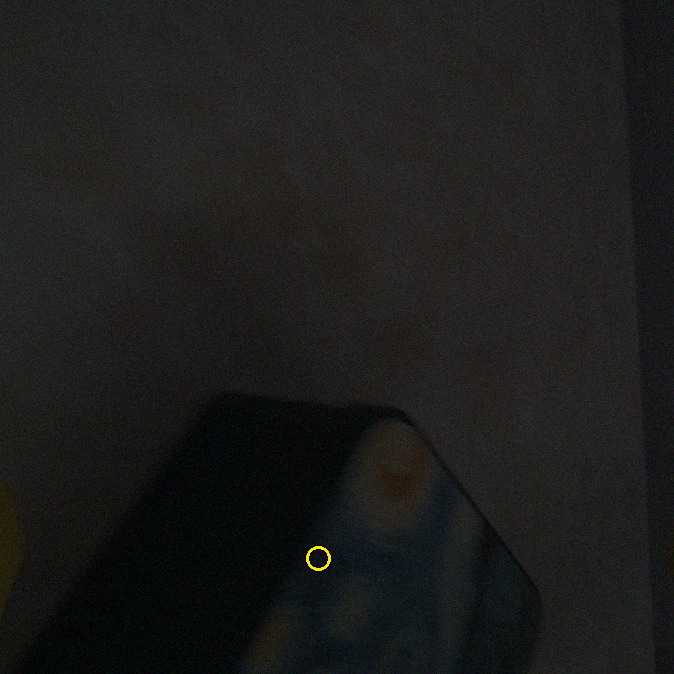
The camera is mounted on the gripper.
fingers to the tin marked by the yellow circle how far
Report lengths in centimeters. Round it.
7 cm

